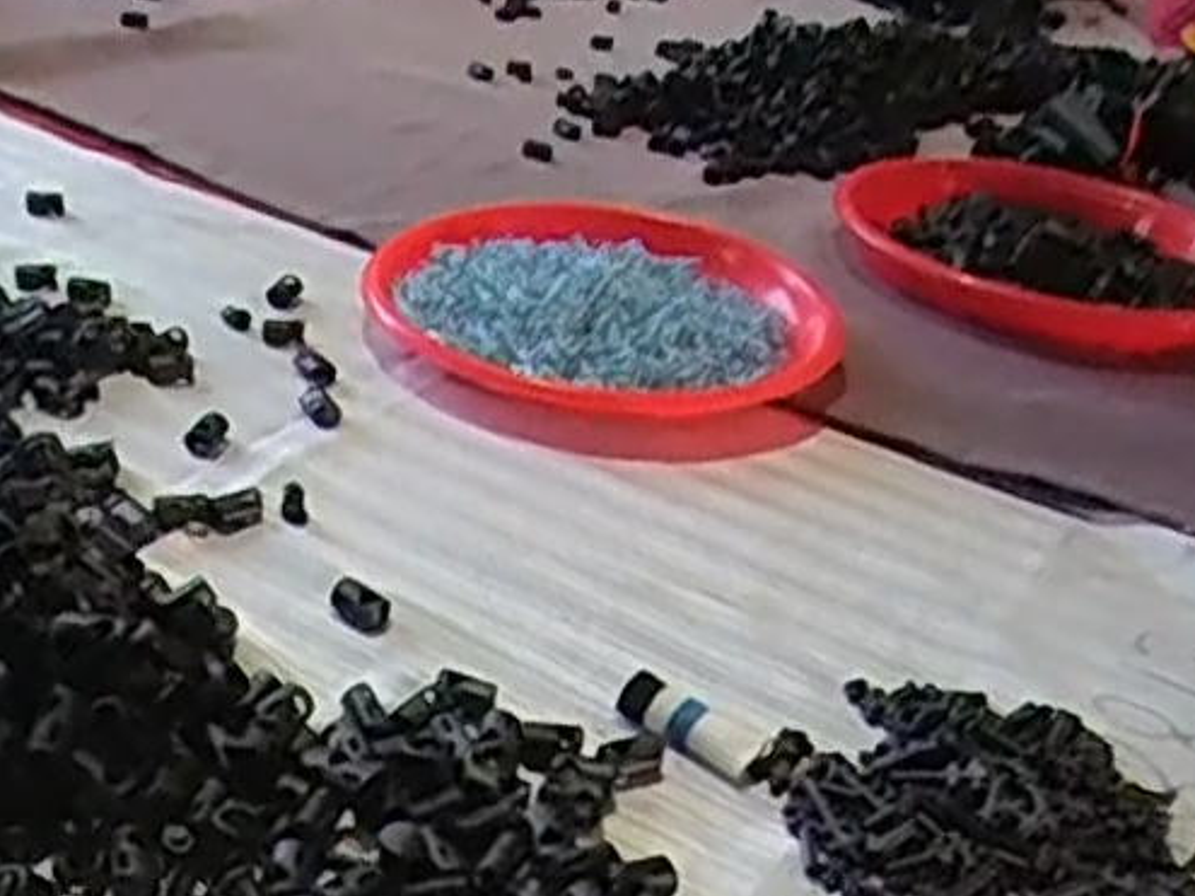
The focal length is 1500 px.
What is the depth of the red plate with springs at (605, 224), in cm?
71.8
